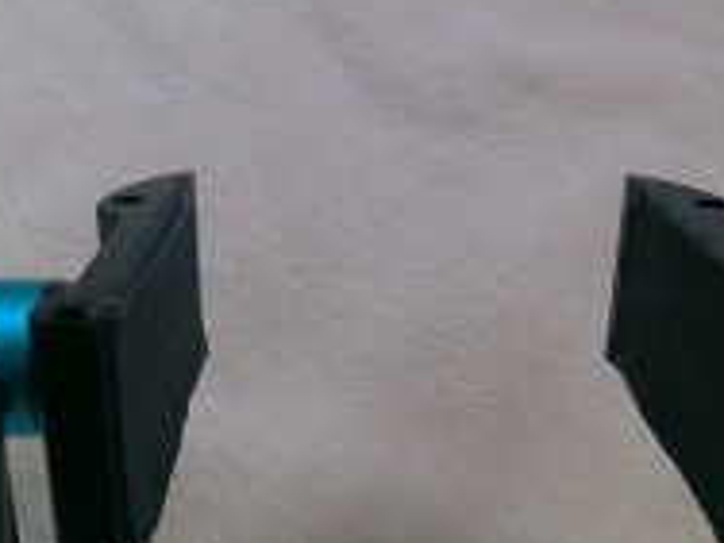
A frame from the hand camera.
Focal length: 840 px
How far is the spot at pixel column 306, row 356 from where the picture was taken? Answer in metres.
Around 0.166 metres.
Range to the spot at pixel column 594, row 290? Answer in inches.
7.2 inches from the camera.
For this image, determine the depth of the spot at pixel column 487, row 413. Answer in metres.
It's roughly 0.167 metres from the lens.
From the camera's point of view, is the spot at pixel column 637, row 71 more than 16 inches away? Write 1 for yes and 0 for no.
0
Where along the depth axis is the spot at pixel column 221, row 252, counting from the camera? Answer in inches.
The camera is 6.9 inches from the spot at pixel column 221, row 252.
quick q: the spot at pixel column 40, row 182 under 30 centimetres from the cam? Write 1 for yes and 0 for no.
1
